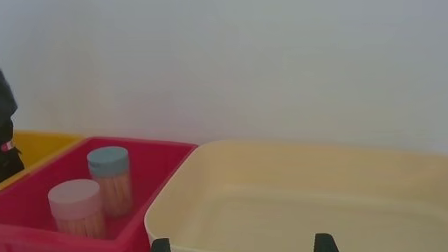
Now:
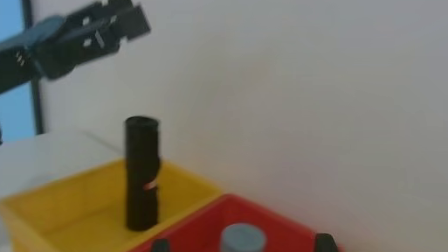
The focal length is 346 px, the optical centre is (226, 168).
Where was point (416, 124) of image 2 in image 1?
[221, 28]
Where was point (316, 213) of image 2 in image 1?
[174, 132]
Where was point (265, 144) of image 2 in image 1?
[112, 86]
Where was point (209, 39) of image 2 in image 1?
[28, 0]
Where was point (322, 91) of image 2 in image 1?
[144, 21]
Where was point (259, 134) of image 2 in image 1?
[104, 78]
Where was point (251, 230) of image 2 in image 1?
[113, 149]
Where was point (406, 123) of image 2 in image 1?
[214, 29]
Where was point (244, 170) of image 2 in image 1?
[102, 117]
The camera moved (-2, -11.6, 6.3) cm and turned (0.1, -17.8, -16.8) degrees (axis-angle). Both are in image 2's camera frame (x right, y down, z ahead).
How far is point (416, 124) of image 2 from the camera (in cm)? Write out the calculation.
In image 1: (221, 28)
Lens distortion: small
With the camera's turn undone = (221, 28) rotated by (-0.1, 17.8, 16.8) degrees = (374, 41)
Disparity in y = 41 − 124 = -83 px
Pixels from centre = 41 − 168 = -127 px
Depth = (focal length × move down − pixels from centre × move ahead) / disparity = (346 × (-11.6) − (-127) × 6.3) / (-83) = (-4013.6 − (-800.1)) / (-83) = -3213.5 / (-83) = 38.7 cm
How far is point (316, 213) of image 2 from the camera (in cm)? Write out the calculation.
In image 1: (174, 132)
Lens distortion: small
With the camera's turn undone = (174, 132) rotated by (-0.1, 17.8, 16.8) degrees = (294, 135)
Disparity in y = 135 − 213 = -78 px
Pixels from centre = 135 − 168 = -33 px
Depth = (focal length × move down − pixels from centre × move ahead) / disparity = (346 × (-11.6) − (-33) × 6.3) / (-78) = (-4013.6 − (-207.9)) / (-78) = -3805.7 / (-78) = 48.8 cm
